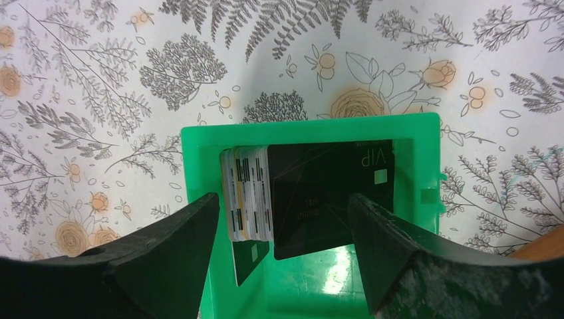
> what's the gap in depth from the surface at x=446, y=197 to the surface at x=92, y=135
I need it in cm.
6.1
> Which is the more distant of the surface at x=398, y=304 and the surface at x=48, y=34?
surface at x=48, y=34
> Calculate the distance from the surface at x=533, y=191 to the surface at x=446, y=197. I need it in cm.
5.0
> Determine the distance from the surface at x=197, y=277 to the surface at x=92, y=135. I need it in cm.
20.8
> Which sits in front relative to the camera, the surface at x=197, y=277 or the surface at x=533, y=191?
surface at x=197, y=277
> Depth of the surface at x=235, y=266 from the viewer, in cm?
17.4
